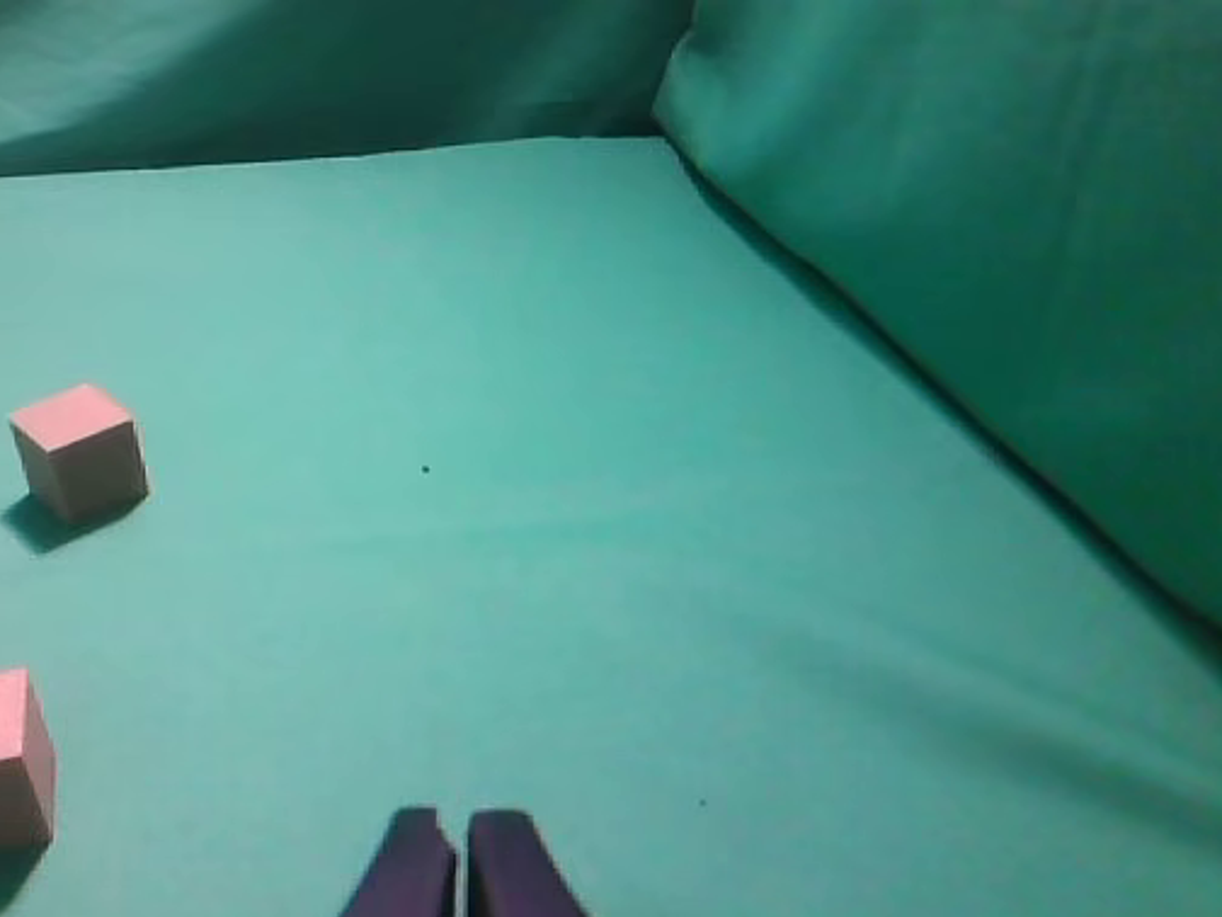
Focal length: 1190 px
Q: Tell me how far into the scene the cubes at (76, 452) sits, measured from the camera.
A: It's about 38.0 centimeters away.
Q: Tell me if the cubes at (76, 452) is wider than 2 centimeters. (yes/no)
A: yes
